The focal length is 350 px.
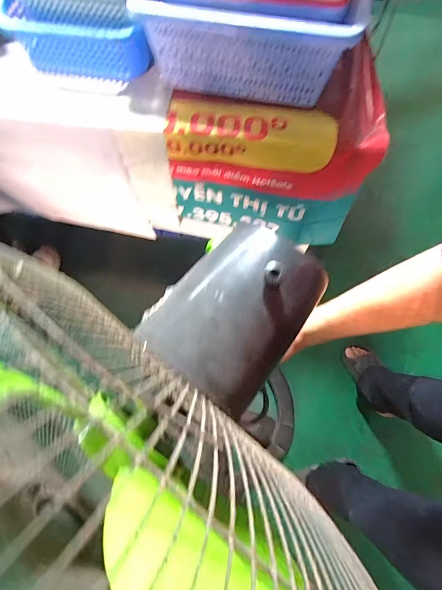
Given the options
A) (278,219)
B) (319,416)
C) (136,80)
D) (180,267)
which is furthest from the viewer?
(180,267)

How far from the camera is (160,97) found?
0.679 m

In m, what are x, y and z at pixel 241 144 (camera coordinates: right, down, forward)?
(0.039, -0.289, 0.671)

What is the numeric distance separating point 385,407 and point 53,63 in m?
1.222

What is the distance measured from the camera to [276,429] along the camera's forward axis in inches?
44.15

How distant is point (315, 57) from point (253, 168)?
0.214m

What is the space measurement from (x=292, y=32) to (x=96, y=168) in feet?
1.644

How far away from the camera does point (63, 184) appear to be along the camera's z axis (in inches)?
36.05

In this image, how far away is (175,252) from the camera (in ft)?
4.650

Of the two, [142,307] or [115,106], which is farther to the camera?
[142,307]

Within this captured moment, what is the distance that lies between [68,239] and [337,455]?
124.6 centimetres

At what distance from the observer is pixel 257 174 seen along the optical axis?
2.429 ft

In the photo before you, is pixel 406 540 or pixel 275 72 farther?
pixel 275 72

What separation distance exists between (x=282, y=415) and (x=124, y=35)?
1.070 meters

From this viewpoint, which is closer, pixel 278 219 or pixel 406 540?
pixel 406 540

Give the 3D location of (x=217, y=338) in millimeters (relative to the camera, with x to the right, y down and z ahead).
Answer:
(-3, 34, 270)

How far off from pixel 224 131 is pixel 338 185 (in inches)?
10.62

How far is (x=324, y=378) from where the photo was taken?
3.961ft

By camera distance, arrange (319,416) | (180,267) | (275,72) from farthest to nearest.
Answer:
(180,267) → (319,416) → (275,72)

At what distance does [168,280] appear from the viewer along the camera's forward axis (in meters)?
1.521

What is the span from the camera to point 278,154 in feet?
2.252

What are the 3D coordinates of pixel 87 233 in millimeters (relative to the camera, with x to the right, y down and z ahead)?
(-533, -243, 1358)

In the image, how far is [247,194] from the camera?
32.02 inches
